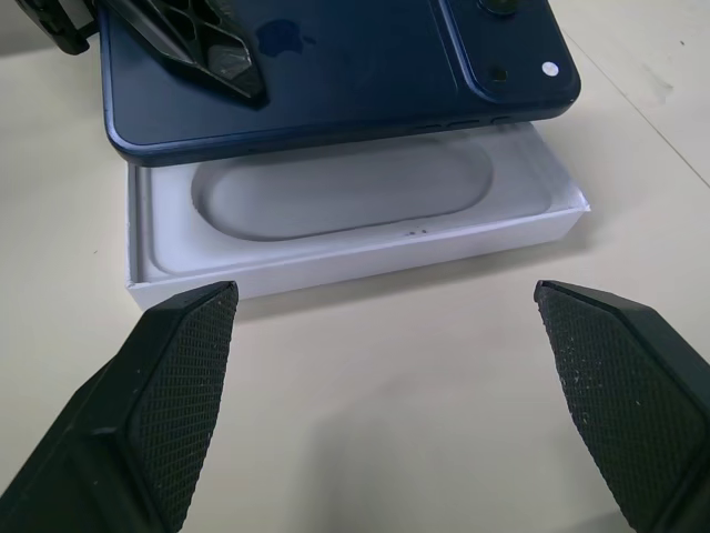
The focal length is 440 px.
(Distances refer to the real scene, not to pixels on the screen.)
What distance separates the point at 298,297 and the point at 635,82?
0.26 m

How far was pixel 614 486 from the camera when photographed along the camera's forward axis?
7.2 centimetres

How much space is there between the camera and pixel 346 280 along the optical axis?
0.17m

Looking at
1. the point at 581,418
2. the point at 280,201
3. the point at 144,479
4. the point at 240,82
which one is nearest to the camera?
the point at 144,479

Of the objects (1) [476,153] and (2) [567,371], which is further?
(1) [476,153]

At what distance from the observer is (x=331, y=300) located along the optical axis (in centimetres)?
16.9

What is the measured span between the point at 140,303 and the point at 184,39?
89 mm

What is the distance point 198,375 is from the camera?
76 mm

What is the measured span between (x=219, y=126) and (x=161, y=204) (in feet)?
0.21

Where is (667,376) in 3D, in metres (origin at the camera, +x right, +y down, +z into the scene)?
(0.046, 0.016, 0.062)

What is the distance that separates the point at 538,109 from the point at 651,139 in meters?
0.12

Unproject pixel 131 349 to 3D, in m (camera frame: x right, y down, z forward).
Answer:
(-0.033, 0.013, 0.066)

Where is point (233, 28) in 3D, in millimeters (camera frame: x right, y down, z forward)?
(-37, -75, 138)

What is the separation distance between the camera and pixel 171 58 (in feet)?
0.43

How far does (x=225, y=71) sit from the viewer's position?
0.442 ft

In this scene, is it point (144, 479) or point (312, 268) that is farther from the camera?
point (312, 268)

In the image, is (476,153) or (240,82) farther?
(476,153)

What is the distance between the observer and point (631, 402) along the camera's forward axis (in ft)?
0.23

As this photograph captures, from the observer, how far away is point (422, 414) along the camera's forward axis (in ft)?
0.48

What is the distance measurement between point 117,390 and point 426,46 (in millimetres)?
150

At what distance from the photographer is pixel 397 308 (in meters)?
0.17

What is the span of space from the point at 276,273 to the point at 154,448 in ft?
0.34

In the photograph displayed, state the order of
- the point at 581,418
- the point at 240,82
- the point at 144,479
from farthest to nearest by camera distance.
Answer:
the point at 240,82 → the point at 581,418 → the point at 144,479
